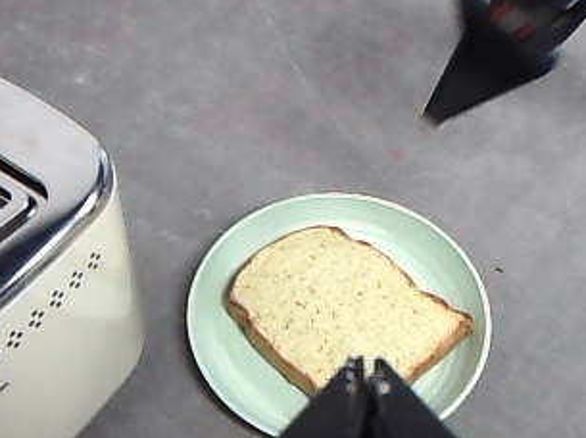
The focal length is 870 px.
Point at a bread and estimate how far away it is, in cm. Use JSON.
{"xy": [319, 298], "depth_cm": 59.3}
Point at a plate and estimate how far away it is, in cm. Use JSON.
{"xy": [243, 379], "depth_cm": 55.5}
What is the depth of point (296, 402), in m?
0.55
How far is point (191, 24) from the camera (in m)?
0.79
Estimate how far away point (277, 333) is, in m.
0.57
